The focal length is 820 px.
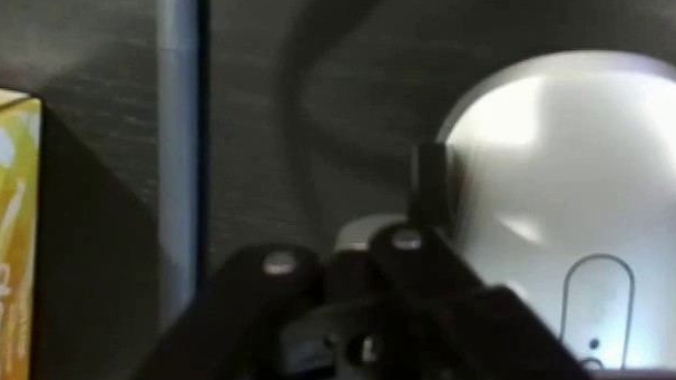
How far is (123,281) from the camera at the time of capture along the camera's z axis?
20.6 cm

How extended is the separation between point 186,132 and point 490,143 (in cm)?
7.0

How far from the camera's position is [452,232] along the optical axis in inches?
5.62

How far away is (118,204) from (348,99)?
6.0 centimetres

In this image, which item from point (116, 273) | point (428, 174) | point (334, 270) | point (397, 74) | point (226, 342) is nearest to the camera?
point (226, 342)

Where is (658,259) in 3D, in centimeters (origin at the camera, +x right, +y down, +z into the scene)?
(5.9, 1.3, 14.5)

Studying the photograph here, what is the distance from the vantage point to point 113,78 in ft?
0.61

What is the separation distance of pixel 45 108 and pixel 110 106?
1.5cm

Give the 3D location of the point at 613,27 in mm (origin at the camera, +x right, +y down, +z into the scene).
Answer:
(59, -35, 167)

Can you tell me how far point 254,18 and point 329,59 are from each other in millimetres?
18

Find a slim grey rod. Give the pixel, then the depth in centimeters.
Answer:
(178, 95), 18.1 centimeters

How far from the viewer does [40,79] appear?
0.19 metres

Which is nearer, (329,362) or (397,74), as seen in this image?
(329,362)

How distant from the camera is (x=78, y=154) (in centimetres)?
19.5

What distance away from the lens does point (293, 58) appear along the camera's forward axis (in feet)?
0.59

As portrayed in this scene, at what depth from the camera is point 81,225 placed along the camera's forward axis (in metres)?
0.20

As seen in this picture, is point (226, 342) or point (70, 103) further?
point (70, 103)

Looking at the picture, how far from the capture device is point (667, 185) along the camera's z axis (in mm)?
144
